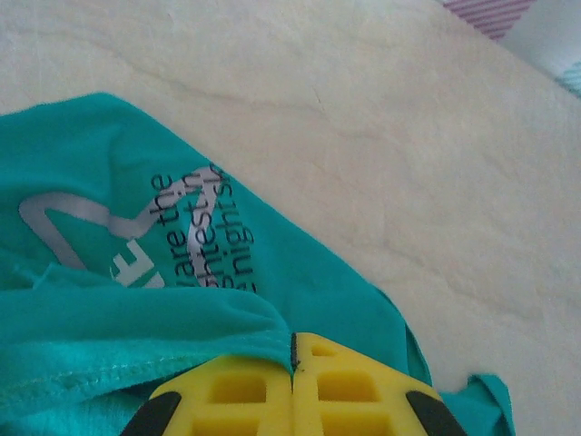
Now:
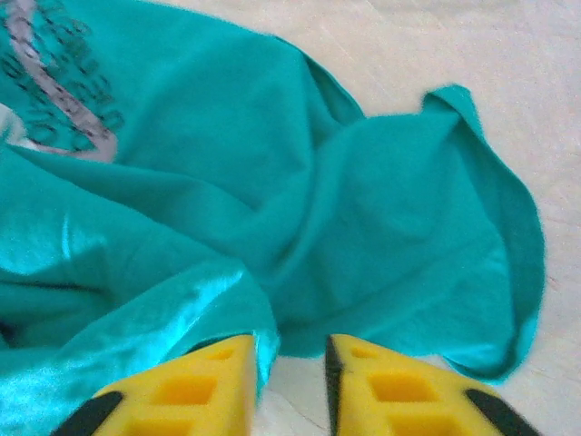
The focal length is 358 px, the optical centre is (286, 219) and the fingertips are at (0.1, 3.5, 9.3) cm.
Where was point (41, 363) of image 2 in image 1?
out of view
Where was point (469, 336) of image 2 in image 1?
out of view
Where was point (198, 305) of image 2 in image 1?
out of view
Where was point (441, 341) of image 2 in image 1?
out of view
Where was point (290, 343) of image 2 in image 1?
out of view
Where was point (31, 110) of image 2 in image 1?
[172, 274]
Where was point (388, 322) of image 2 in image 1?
out of view
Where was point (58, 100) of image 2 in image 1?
[204, 282]
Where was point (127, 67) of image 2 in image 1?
[272, 282]
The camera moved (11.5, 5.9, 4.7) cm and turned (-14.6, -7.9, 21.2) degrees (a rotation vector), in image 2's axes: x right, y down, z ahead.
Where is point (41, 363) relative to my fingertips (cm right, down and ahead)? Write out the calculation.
Match in image 1: out of view, so can't triangulate
Depth ≈ 11.2 cm
Right of the camera ≈ -7.8 cm
Down from the camera ≈ 4.6 cm
From the fingertips = (right, down, depth) - fingertips = (-7.8, 4.6, 11.2) - (0.1, 3.5, 9.3) = (-7.9, 1.1, 1.9) cm
Between the fingers? no
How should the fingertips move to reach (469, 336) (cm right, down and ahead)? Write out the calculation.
Match in image 1: out of view, so can't triangulate
Depth ≈ 17.0 cm
Right of the camera = (x - centre x) * depth / focal length = (469 - 286) * 17.0 / 358 = 8.7 cm
Down from the camera = (y - centre y) * depth / focal length = (336 - 219) * 17.0 / 358 = 5.6 cm
From the fingertips = (right, down, depth) - fingertips = (8.7, 5.6, 17.0) - (0.1, 3.5, 9.3) = (8.6, 2.1, 7.7) cm
Between the fingers? no
